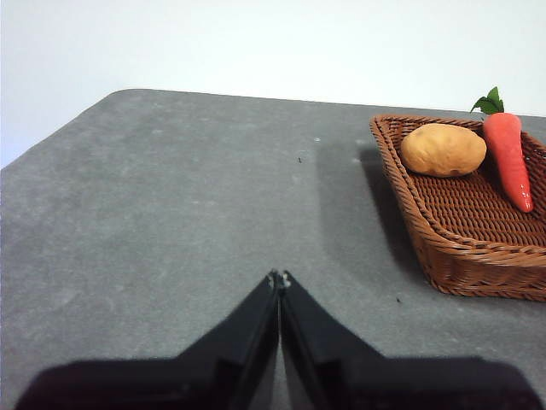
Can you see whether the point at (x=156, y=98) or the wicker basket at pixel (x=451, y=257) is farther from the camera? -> the point at (x=156, y=98)
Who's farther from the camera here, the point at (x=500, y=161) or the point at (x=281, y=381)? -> the point at (x=500, y=161)
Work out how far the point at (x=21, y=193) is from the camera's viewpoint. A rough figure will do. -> approx. 390 millimeters
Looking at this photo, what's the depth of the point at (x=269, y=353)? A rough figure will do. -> approx. 108 millimeters
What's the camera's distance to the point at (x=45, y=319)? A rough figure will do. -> approx. 261 millimeters
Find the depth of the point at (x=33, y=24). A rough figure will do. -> approx. 669 millimeters
